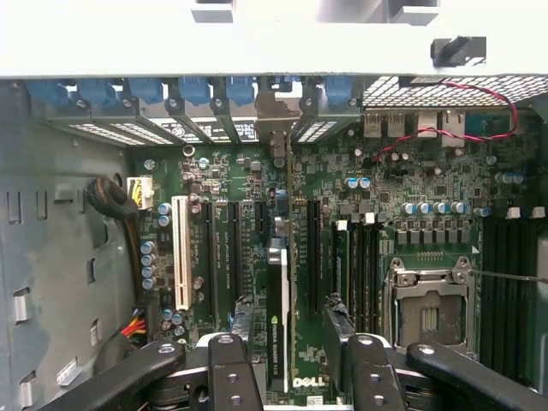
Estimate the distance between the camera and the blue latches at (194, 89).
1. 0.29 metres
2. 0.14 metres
2. 0.14 metres
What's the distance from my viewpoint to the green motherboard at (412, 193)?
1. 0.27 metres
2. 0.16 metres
1. 0.27 metres
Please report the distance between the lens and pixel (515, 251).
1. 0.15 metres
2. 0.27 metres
2. 0.27 metres
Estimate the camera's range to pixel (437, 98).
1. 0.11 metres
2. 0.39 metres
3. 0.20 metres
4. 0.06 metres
3. 0.20 metres
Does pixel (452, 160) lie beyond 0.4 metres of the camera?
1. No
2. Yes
1. No
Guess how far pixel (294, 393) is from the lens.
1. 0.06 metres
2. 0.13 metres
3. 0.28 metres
3. 0.28 metres
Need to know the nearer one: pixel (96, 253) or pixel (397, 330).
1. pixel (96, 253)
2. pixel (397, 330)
1. pixel (96, 253)
